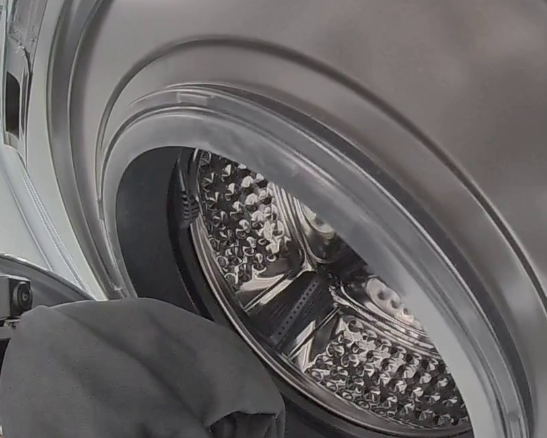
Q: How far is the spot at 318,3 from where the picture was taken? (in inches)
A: The depth is 3.3in.
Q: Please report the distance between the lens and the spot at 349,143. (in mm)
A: Roughly 95mm from the viewpoint.
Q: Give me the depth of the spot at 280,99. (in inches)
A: It's about 4.2in away.
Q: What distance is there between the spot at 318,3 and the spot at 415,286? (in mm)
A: Around 80mm, point to point.
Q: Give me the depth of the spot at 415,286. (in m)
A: It's about 0.094m away.
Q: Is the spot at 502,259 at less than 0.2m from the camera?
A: Yes.
